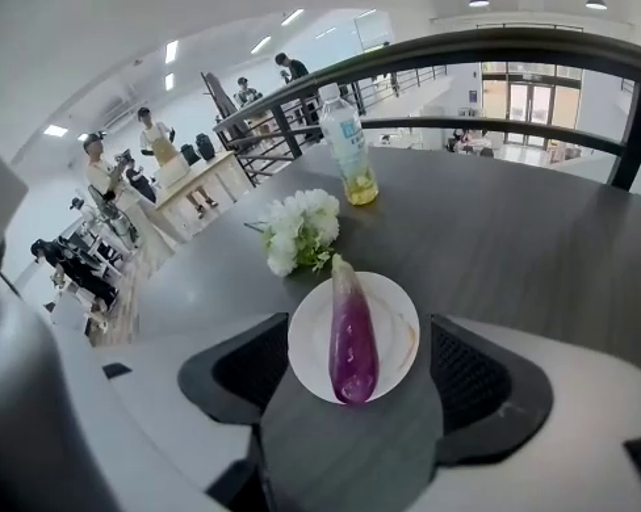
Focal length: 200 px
Query: Who is nearer to the camera, pixel [481, 188] or the small white plate located at [398, 323]?
Result: small white plate located at [398, 323]
Query: Quick check: how far is pixel [399, 236] from pixel [424, 255]? [m] A rough figure will do. Just the number.
Result: 0.05
Query: What's the camera's distance to pixel [424, 255]? [m] A rough figure will do. Just the number.
Result: 0.25
Query: What's the z-distance of pixel [381, 319] from the camera? [m] A rough figure will do. Just the number.
Result: 0.22
